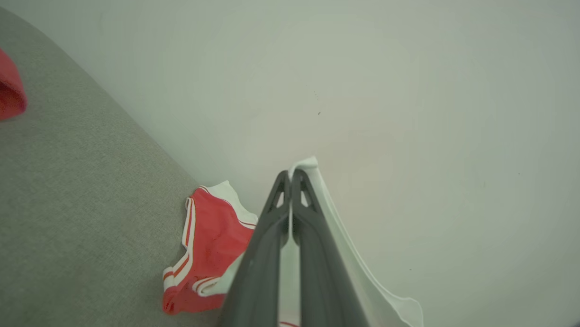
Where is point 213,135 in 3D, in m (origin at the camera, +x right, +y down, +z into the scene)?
(-0.178, -0.065, 0.540)

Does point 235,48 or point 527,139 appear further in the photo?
point 527,139

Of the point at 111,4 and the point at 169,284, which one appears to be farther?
the point at 111,4

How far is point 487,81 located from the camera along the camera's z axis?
554mm

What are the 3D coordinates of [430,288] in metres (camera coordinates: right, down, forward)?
(0.467, 0.415, 0.735)

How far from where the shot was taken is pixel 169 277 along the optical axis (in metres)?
0.216

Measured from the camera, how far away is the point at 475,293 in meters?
0.764

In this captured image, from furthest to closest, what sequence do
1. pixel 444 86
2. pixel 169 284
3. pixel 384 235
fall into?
pixel 384 235, pixel 444 86, pixel 169 284

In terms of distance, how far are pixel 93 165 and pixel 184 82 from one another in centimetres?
32.5

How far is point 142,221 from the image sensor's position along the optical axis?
238 millimetres

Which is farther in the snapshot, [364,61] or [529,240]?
[529,240]

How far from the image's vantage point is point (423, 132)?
58.4 cm

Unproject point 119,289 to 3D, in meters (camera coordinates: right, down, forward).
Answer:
(-0.137, 0.101, 0.174)

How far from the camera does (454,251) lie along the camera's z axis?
701mm

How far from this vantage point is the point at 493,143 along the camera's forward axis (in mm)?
604

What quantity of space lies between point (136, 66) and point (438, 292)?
108.1 centimetres

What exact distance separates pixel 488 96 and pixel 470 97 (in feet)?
0.157

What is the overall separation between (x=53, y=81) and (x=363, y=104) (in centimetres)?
54.8

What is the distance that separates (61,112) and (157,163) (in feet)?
0.400

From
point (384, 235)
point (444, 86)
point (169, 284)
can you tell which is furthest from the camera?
point (384, 235)

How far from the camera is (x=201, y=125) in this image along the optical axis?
530 mm

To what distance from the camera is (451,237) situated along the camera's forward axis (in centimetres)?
68.3

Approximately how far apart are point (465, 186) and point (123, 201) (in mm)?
782
